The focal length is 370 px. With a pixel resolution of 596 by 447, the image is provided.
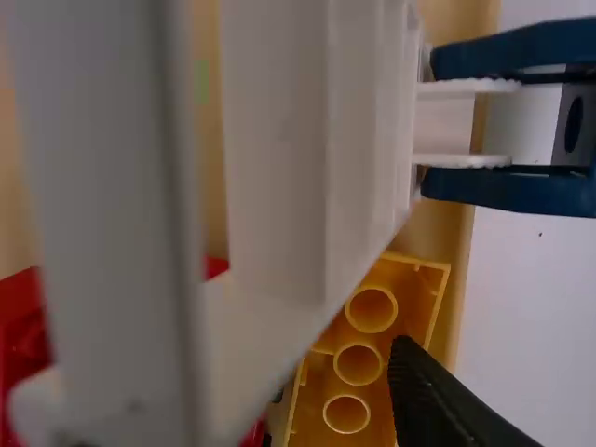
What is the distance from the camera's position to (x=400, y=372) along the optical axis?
8.4cm

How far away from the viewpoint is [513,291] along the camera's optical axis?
0.114 m

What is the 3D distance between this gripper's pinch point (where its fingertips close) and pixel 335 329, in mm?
14

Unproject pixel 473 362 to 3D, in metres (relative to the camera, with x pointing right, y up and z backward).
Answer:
(0.056, -0.045, -0.121)

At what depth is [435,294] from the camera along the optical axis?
0.081 metres

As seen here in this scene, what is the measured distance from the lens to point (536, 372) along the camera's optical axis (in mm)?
119

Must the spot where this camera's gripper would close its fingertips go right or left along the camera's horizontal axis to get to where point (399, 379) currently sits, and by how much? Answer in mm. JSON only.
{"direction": "right", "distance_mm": 21}

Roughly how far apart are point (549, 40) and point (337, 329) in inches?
2.78

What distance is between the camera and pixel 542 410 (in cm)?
12.3

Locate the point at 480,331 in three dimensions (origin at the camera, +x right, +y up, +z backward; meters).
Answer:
(0.057, -0.034, -0.118)

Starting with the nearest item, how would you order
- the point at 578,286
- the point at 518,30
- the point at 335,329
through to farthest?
the point at 518,30 → the point at 335,329 → the point at 578,286

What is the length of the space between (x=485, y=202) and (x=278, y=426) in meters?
0.091

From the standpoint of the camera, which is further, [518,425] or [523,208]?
[518,425]

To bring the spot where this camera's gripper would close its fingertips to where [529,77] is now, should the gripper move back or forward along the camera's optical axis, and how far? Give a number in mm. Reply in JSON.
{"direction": "back", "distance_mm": 23}

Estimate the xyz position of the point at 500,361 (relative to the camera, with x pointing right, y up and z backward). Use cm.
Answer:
(6.5, -4.5, -12.0)

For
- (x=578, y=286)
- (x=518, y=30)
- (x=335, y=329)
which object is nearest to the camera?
(x=518, y=30)

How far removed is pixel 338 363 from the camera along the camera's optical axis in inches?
3.55

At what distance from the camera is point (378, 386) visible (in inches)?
3.61

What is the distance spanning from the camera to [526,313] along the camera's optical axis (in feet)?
0.377

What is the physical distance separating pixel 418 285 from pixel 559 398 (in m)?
0.083

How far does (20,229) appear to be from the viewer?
0.411ft

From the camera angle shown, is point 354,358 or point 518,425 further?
point 518,425

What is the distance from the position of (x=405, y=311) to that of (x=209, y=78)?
0.084m

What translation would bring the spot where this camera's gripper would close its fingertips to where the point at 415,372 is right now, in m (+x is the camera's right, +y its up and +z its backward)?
(0.022, 0.005, 0.021)

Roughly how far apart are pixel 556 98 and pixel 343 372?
0.307ft

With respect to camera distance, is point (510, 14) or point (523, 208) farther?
point (510, 14)
